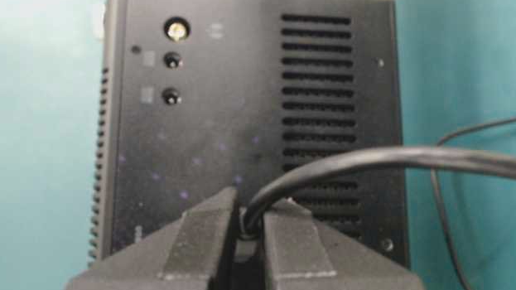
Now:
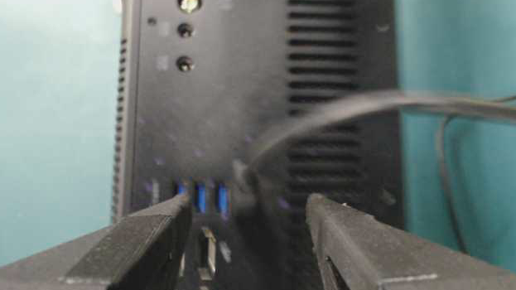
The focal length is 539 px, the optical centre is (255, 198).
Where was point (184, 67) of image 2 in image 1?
[170, 100]
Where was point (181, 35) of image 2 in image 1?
[168, 65]
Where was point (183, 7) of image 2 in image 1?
[170, 34]
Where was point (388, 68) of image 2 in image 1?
[386, 105]
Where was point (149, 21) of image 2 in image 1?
[133, 49]
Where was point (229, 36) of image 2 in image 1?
[220, 67]
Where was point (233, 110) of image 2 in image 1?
[222, 148]
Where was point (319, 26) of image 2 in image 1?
[314, 60]
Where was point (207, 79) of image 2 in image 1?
[195, 114]
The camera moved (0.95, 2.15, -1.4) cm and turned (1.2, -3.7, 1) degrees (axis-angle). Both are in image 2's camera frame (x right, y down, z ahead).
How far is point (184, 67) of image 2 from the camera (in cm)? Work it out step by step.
Match in image 1: (170, 100)
Lens distortion: small
Without the rotation = (170, 100) rotated by (-1.2, 3.7, -1) degrees = (204, 114)
Parallax in y = 114 - 67 = 47 px
Pixels from centre = 114 - 198 = -84 px
Depth = (focal length * move down - pixels from centre * move ahead) / parallax = (539 * 2.15 - (-84) * (-1.4)) / 47 = (1158.85 - 117.6) / 47 = 1041.25 / 47 = 22.2 cm
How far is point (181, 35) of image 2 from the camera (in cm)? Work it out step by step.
Match in image 1: (168, 65)
Lens distortion: small
Without the rotation = (168, 65) rotated by (-1.2, 3.7, -1) degrees = (202, 79)
Parallax in y = 79 - 35 = 44 px
Pixels from centre = 79 - 198 = -119 px
Depth = (focal length * move down - pixels from centre * move ahead) / parallax = (539 * 2.15 - (-119) * (-1.4)) / 44 = (1158.85 - 166.6) / 44 = 992.25 / 44 = 22.6 cm
